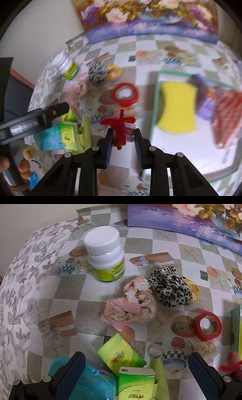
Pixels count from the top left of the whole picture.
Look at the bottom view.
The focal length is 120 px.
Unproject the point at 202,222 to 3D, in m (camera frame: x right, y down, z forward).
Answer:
(0.211, -0.233, 0.236)

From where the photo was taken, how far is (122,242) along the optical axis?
0.934ft

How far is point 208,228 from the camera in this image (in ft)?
0.788

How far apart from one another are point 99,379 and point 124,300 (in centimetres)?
12.1

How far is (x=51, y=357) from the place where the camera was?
0.195m

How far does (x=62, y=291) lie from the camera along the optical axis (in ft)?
0.813

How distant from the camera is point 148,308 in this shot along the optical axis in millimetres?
192

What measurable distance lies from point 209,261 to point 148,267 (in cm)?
16.6

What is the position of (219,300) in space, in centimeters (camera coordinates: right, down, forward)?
(20.4, -1.0, 20.2)

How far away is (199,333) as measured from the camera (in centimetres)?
17.2

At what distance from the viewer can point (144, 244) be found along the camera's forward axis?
0.275 meters

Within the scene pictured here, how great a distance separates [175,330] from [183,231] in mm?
282

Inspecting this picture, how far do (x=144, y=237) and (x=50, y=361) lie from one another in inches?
13.91

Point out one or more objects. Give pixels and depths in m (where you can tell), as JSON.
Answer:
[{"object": "crumpled pink cloth", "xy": [132, 308], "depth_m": 0.192}, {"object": "leopard scrunchie", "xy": [169, 288], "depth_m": 0.187}, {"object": "white bottle", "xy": [106, 253], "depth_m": 0.162}, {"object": "red tape ring", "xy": [208, 326]}, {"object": "flower painting", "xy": [207, 216]}, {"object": "teal case", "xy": [88, 397], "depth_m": 0.092}]

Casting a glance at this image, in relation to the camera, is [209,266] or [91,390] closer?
[91,390]

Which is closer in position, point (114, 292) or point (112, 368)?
point (112, 368)

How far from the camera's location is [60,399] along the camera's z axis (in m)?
0.054

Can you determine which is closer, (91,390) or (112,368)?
(91,390)
